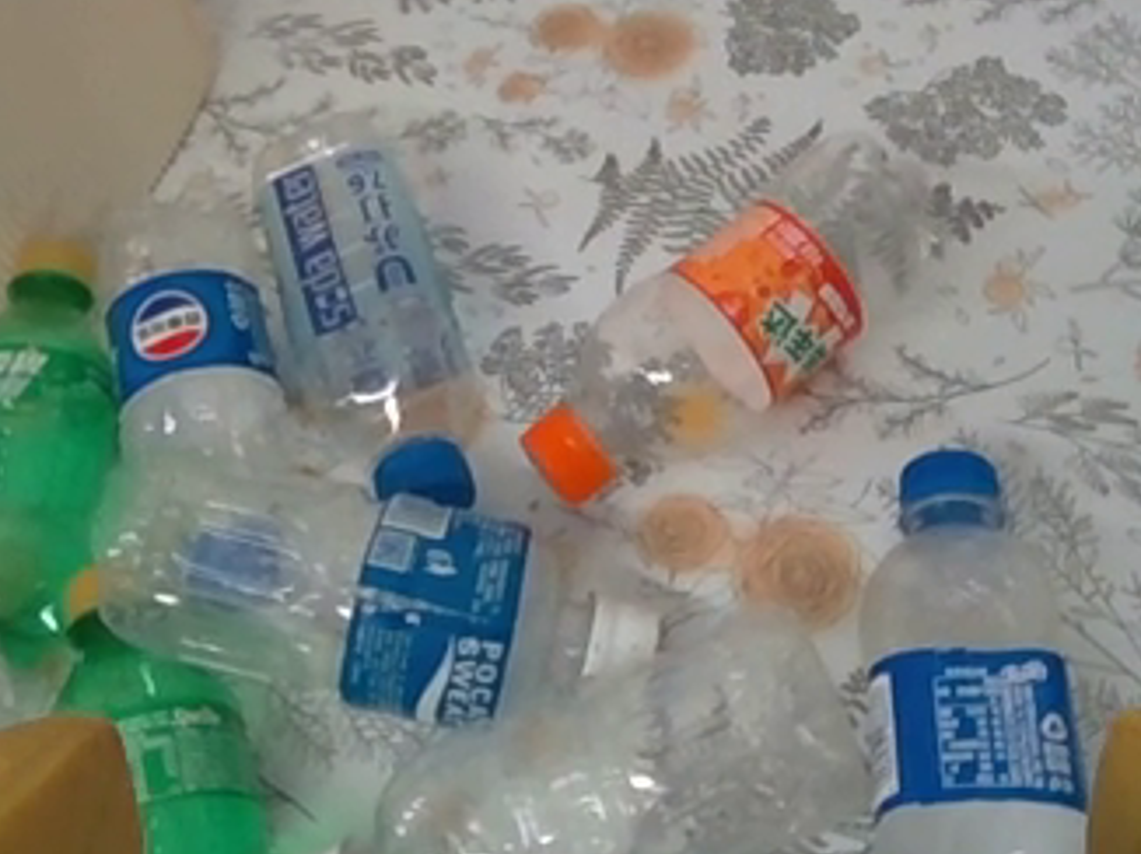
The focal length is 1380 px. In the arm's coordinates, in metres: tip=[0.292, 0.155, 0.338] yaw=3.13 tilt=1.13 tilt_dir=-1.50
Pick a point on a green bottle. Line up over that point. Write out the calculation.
Green bottle: at (12, 460)
Spot straight below the gripper: below the picture
Offset right in the picture ≈ -0.255 m
Offset up in the picture ≈ 0.209 m
Picture right, in the arm's axes = (cos(yaw), sin(yaw)) = (cos(3.13), sin(3.13)) = (-1.000, 0.012)
Picture up, in the arm's axes = (-sin(yaw), cos(yaw)) = (-0.012, -1.000)
Move = offset right * picture right + offset up * picture up = -0.255 * (-1.000, 0.012) + 0.209 * (-0.012, -1.000) = (0.252, -0.212) m
Goal = tip + move = (0.292, 0.155) + (0.252, -0.212) = (0.544, -0.057) m
Distance to move = sqrt(0.252^2 + (-0.212)^2) = 0.329 m
Lined up before the move (within 0.02 m)? 0.329 >= 0.02, so no
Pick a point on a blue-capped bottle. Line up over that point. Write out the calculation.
Blue-capped bottle: at (971, 722)
Spot straight below the gripper: below the picture
Offset right in the picture ≈ 0.044 m
Offset up in the picture ≈ 0.096 m
Picture right, in the arm's axes = (cos(yaw), sin(yaw)) = (cos(3.13), sin(3.13)) = (-1.000, 0.012)
Picture up, in the arm's axes = (-sin(yaw), cos(yaw)) = (-0.012, -1.000)
Move = offset right * picture right + offset up * picture up = 0.044 * (-1.000, 0.012) + 0.096 * (-0.012, -1.000) = (-0.045, -0.095) m
Goal = tip + move = (0.292, 0.155) + (-0.045, -0.095) = (0.247, 0.060) m
Distance to move = sqrt((-0.045)^2 + (-0.095)^2) = 0.105 m
Lined up before the move (within 0.02 m)? 0.105 >= 0.02, so no
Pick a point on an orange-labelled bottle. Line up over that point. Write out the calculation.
Orange-labelled bottle: at (750, 302)
Spot straight below the gripper: below the picture
Offset right in the picture ≈ -0.003 m
Offset up in the picture ≈ 0.233 m
Picture right, in the arm's axes = (cos(yaw), sin(yaw)) = (cos(3.13), sin(3.13)) = (-1.000, 0.012)
Picture up, in the arm's axes = (-sin(yaw), cos(yaw)) = (-0.012, -1.000)
Move = offset right * picture right + offset up * picture up = -0.003 * (-1.000, 0.012) + 0.233 * (-0.012, -1.000) = (0.000, -0.233) m
Goal = tip + move = (0.292, 0.155) + (0.000, -0.233) = (0.292, -0.078) m
Distance to move = sqrt(0.000^2 + (-0.233)^2) = 0.233 m
Lined up before the move (within 0.02 m)? 0.233 >= 0.02, so no
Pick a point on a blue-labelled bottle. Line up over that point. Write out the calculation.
Blue-labelled bottle: at (190, 337)
Spot straight below the gripper: below the picture
Offset right in the picture ≈ -0.195 m
Offset up in the picture ≈ 0.248 m
Picture right, in the arm's axes = (cos(yaw), sin(yaw)) = (cos(3.13), sin(3.13)) = (-1.000, 0.012)
Picture up, in the arm's axes = (-sin(yaw), cos(yaw)) = (-0.012, -1.000)
Move = offset right * picture right + offset up * picture up = -0.195 * (-1.000, 0.012) + 0.248 * (-0.012, -1.000) = (0.192, -0.250) m
Goal = tip + move = (0.292, 0.155) + (0.192, -0.250) = (0.484, -0.095) m
Distance to move = sqrt(0.192^2 + (-0.250)^2) = 0.315 m
Lined up before the move (within 0.02 m)? 0.315 >= 0.02, so no
